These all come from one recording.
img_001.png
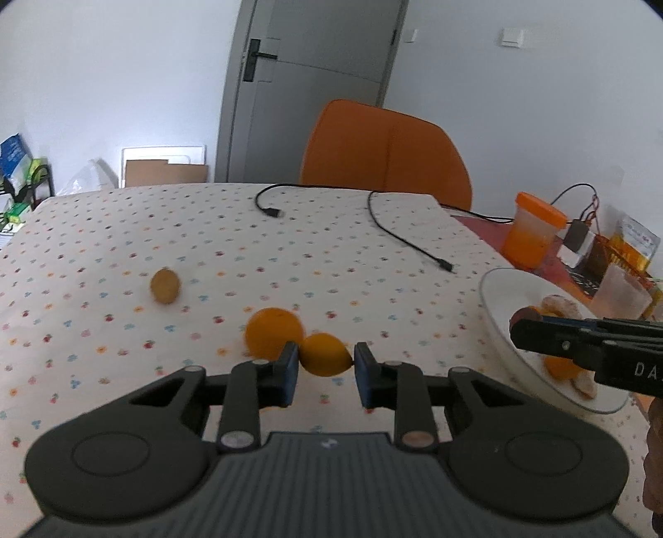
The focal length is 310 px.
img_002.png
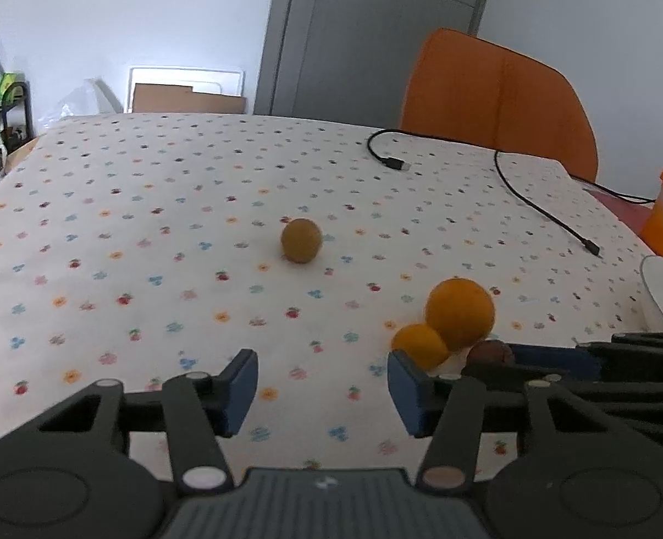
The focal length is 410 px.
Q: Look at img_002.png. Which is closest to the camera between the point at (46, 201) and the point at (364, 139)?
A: That would be the point at (46, 201).
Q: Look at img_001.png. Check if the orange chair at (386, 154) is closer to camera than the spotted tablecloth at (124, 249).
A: nope
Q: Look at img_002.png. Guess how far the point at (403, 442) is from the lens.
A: That's 161 millimetres.
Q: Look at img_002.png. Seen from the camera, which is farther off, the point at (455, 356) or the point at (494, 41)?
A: Probably the point at (494, 41).
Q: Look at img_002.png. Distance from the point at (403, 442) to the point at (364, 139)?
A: approx 353 millimetres
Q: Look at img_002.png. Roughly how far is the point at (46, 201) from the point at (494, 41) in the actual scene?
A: Approximately 1664 millimetres.
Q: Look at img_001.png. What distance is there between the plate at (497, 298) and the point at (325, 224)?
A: It comes to 219 millimetres.
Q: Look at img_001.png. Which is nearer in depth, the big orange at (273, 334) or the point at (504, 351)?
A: Looks like the big orange at (273, 334).
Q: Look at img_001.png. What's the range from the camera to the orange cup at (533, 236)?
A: The camera is 413 millimetres from the orange cup at (533, 236).
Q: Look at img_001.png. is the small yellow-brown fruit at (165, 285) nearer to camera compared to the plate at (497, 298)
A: yep
